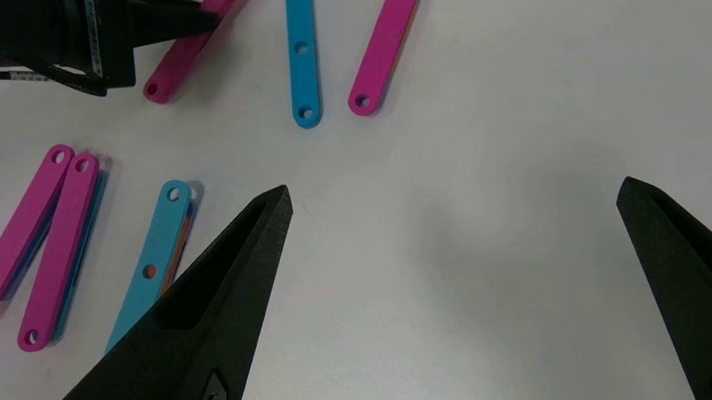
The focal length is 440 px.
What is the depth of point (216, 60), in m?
0.315
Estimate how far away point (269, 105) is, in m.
0.301
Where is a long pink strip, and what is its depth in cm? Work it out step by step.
Pixel: (82, 176)
Edges: (31, 351), (89, 154)
Apparent size = √((89 − 31)² + (351 − 154)²) = 205 px
Physical size ≈ 12.8 cm
Depth = focal length × physical size / apparent size = 440 × 12.8 / 205 = 27.5 cm
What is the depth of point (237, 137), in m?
0.298
